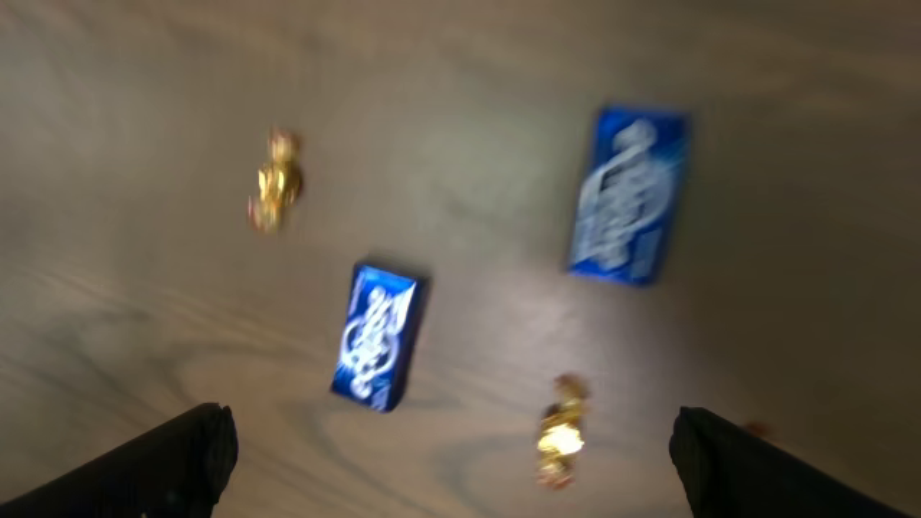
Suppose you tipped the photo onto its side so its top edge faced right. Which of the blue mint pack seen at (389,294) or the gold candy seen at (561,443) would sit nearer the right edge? The blue mint pack
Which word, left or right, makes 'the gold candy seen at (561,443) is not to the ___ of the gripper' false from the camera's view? Right
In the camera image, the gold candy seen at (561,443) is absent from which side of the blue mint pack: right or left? Left
